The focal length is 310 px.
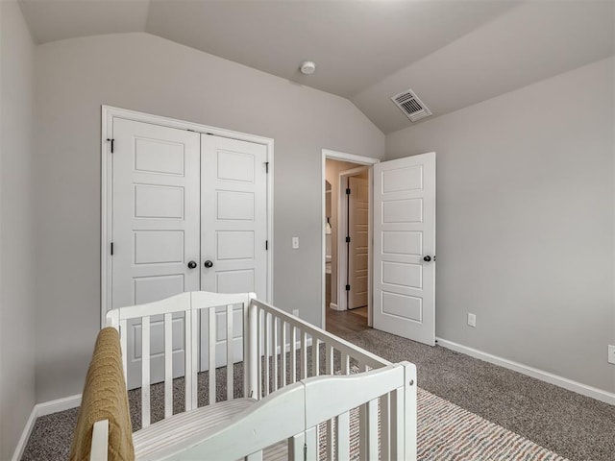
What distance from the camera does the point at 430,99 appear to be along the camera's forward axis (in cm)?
299

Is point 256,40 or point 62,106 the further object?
point 256,40

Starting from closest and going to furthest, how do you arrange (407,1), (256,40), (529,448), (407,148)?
(529,448) → (407,1) → (256,40) → (407,148)

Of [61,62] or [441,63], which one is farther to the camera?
[441,63]

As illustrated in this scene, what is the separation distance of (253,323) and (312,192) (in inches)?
73.0

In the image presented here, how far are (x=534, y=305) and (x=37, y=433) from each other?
139 inches

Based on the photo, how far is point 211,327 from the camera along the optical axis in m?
1.50

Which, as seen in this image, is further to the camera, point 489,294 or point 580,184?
point 489,294

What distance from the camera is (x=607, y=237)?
2127mm

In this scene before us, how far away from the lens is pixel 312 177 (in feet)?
10.5

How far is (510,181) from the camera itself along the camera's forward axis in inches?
104

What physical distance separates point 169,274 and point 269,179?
120cm

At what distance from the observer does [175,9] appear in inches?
81.6

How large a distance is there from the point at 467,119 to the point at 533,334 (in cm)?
198

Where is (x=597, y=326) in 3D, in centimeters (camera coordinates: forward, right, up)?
(217, 205, -68)

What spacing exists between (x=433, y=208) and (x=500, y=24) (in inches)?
60.7

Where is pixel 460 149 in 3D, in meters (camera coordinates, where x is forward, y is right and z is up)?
(3.00, 1.49, 0.79)

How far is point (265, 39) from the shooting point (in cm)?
243

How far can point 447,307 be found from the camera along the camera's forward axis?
10.2 feet

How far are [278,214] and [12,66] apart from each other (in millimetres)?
1976

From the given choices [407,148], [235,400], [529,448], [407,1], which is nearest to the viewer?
[235,400]

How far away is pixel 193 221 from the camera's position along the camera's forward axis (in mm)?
2518

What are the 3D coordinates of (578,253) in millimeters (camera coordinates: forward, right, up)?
(2262, 1992, -166)
